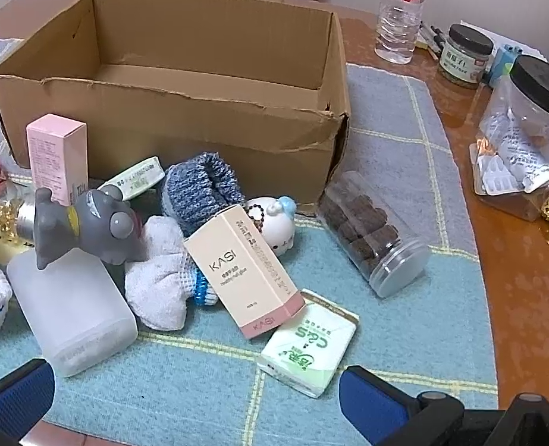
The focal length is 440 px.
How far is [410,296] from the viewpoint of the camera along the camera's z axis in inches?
13.24

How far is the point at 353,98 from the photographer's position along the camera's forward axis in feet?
1.707

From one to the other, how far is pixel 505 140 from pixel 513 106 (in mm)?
60

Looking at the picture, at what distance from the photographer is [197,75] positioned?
511 millimetres

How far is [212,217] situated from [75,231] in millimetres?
91

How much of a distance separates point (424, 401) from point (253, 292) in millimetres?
186

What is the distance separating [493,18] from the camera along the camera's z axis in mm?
1173

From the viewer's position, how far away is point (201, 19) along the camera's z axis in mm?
463

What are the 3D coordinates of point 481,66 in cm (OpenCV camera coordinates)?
(31.5, -23.5, 58.1)

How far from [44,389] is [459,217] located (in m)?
0.392

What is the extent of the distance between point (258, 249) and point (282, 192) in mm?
96

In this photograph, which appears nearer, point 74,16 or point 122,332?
point 122,332

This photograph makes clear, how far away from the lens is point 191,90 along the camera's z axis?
48.7 centimetres

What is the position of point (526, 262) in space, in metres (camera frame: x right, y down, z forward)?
(0.253, 0.032, 0.387)

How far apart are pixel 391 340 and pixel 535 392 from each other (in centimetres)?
13.8

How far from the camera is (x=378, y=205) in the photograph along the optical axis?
34.0 cm

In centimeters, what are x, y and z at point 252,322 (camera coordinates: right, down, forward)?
(-1.3, 6.3, 27.7)

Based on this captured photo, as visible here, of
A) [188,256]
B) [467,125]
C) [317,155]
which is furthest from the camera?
[467,125]

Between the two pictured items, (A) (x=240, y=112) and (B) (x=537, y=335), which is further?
(B) (x=537, y=335)

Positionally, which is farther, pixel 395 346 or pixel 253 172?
pixel 253 172

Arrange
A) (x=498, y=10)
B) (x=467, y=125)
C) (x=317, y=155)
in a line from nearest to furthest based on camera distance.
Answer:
(x=317, y=155) < (x=467, y=125) < (x=498, y=10)

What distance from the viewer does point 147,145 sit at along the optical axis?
13.14 inches

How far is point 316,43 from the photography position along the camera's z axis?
0.472 meters
